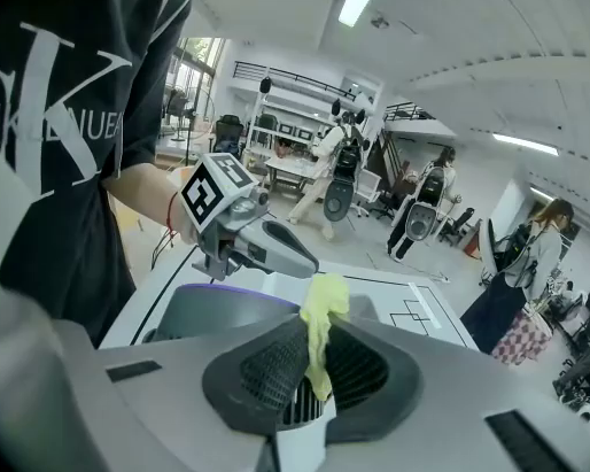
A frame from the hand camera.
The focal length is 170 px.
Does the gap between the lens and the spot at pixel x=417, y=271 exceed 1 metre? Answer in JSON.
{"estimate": true}

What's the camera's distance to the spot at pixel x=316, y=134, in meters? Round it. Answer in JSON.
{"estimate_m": 2.8}

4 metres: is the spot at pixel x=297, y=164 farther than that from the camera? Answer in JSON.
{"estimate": false}

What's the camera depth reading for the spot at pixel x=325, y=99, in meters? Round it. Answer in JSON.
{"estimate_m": 2.6}

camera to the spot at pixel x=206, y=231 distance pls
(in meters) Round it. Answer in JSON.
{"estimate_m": 0.2}

